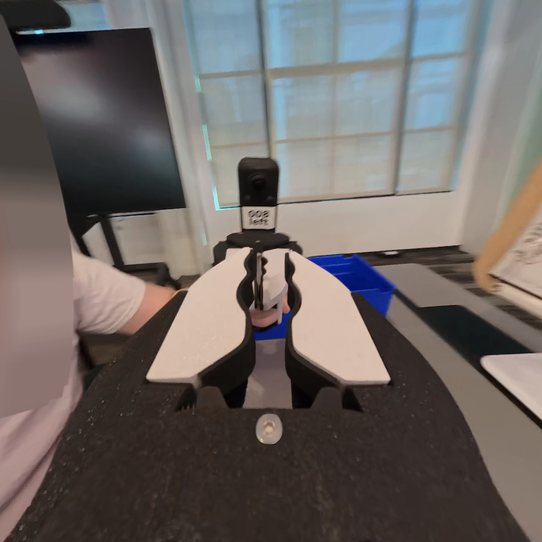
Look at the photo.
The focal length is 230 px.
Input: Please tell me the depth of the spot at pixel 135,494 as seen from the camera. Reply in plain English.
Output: From the lens, the spot at pixel 135,494 is about 4.0 cm away.
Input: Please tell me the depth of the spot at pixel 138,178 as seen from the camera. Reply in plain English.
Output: From the lens, the spot at pixel 138,178 is about 148.7 cm away.
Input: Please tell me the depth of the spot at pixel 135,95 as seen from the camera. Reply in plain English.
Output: From the lens, the spot at pixel 135,95 is about 132.3 cm away.
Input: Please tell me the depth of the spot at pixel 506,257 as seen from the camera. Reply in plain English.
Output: From the lens, the spot at pixel 506,257 is about 32.8 cm away.
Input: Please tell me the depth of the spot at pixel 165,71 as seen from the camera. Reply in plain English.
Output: From the lens, the spot at pixel 165,71 is about 204.6 cm away.
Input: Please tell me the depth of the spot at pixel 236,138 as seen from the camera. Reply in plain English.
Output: From the lens, the spot at pixel 236,138 is about 260.3 cm away.
